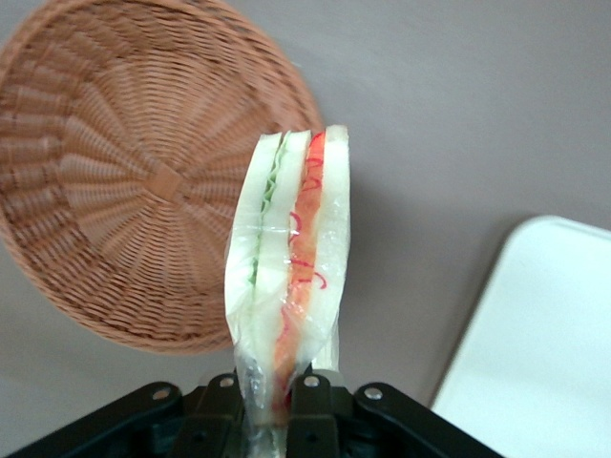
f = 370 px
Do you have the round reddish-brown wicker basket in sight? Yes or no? Yes
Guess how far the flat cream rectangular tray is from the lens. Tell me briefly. Somewhere near 34.2 cm.
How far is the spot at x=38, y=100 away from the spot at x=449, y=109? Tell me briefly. Around 33.8 cm, point to point.
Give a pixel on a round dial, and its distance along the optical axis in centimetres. This photo doesn't show any round dial.
